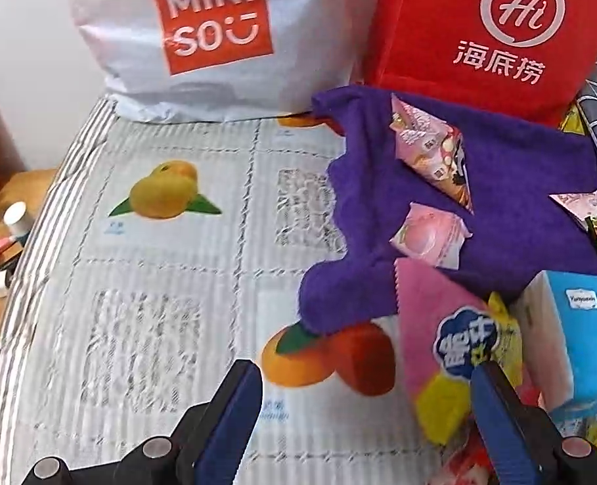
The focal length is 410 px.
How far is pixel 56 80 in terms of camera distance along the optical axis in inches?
17.89

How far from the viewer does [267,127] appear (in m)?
0.367

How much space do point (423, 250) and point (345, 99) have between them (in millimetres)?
165

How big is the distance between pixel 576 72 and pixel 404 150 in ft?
0.747

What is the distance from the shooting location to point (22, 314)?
0.778ft

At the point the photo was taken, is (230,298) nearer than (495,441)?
No

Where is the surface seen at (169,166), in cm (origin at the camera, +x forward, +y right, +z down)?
(32.6, -11.0, -6.4)

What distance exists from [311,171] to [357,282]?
0.131 m

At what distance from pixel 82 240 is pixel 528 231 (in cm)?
36.4

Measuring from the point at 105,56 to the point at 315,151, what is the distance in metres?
0.213

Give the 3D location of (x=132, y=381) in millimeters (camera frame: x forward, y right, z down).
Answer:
(218, -102, 80)

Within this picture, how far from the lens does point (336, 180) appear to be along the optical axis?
29.9 cm

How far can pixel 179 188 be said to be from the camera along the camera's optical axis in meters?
0.312

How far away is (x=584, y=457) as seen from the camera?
56 mm

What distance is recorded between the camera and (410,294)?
0.678ft

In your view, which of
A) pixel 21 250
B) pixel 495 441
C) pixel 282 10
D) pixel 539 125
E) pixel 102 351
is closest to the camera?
pixel 495 441

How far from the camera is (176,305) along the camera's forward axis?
0.251 m

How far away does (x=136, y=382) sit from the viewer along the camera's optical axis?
0.218 m

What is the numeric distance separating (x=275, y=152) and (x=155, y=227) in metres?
0.122

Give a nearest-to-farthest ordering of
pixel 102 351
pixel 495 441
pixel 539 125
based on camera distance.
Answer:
pixel 495 441, pixel 102 351, pixel 539 125

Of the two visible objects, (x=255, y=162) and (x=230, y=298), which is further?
(x=255, y=162)

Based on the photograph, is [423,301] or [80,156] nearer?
[423,301]

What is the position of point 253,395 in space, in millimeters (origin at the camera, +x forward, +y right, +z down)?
(102, -13, 40)
